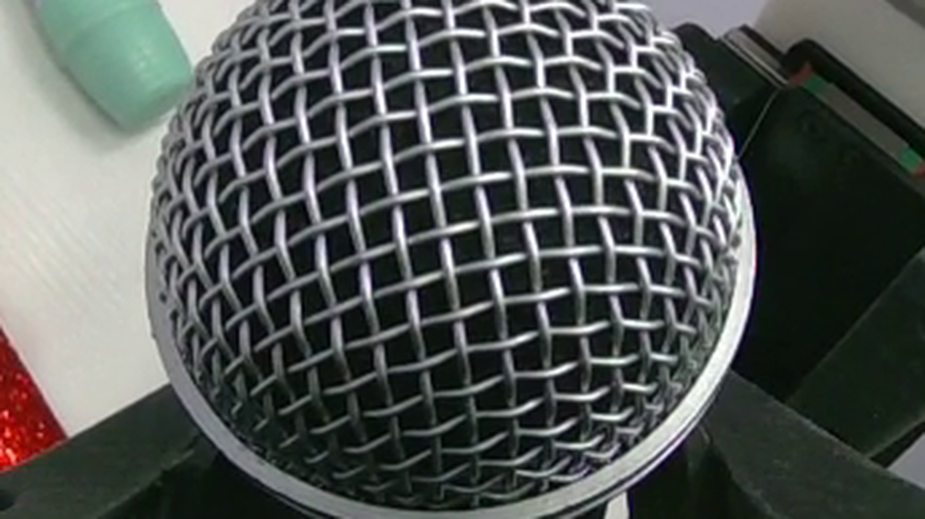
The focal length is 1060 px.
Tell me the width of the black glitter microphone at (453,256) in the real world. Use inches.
I'd put it at 2 in.

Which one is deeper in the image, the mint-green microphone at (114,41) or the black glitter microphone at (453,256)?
I think the mint-green microphone.

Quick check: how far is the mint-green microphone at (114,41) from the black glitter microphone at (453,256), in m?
0.37 m

